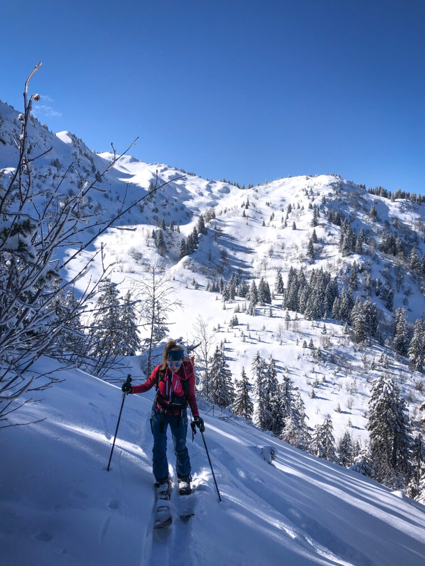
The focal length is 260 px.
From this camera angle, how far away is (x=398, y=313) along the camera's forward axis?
72650 mm

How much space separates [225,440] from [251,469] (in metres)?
1.00

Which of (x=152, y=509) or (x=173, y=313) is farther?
(x=173, y=313)

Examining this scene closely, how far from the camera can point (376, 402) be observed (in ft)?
79.9

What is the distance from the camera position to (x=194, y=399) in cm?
344

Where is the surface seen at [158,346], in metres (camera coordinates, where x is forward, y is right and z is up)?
(13.97, -2.92, -3.45)

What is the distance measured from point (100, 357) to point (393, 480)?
30249 millimetres

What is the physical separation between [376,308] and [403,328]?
10326mm

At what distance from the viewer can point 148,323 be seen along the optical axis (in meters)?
10.5

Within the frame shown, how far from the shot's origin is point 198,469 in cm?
367

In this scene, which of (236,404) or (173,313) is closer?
(236,404)

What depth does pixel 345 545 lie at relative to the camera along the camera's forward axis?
317 cm

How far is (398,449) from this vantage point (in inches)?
922

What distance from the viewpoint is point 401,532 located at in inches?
166

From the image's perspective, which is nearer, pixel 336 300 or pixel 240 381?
pixel 240 381

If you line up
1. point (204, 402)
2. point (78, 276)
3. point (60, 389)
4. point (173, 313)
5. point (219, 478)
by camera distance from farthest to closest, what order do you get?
point (173, 313), point (204, 402), point (60, 389), point (219, 478), point (78, 276)

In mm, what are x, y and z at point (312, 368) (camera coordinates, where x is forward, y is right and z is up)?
(50589, 19511, -16789)

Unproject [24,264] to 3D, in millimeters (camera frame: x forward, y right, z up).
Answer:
(2405, -1720, 163)

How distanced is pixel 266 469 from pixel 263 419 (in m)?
22.8

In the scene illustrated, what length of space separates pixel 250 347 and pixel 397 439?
3157cm

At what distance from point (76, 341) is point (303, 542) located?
3.43 metres

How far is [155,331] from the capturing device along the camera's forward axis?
12687mm

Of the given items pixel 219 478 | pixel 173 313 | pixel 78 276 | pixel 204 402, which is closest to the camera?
pixel 78 276
